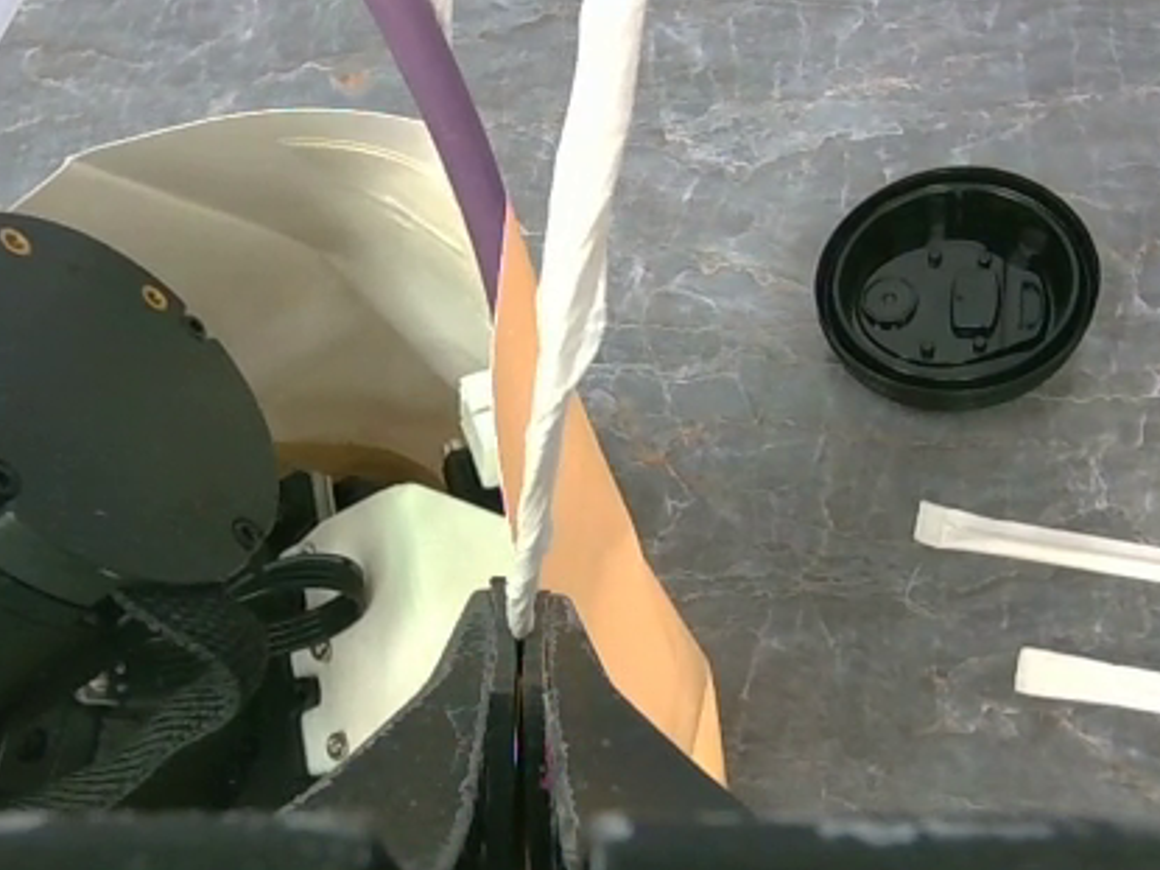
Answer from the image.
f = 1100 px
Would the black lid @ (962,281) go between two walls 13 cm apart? Yes.
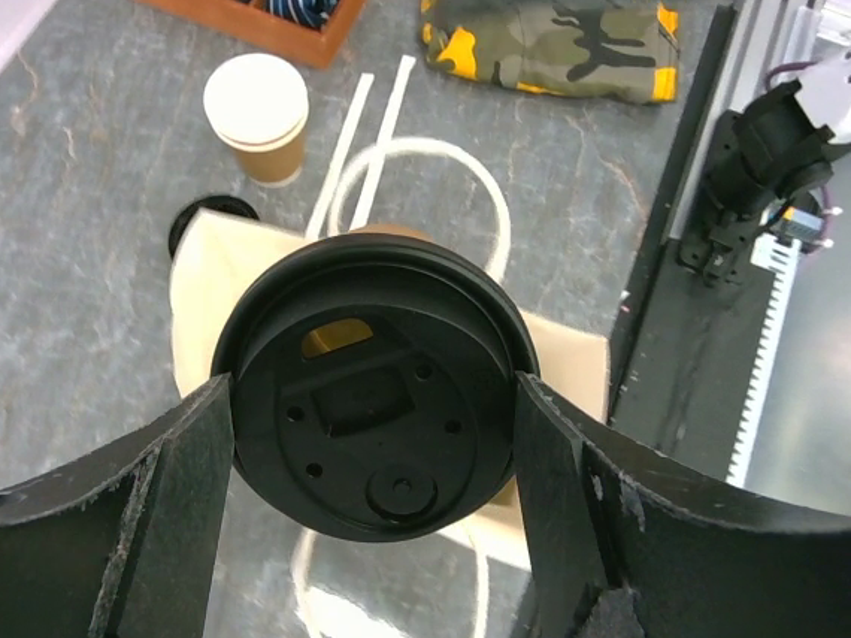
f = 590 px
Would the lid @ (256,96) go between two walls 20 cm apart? Yes.
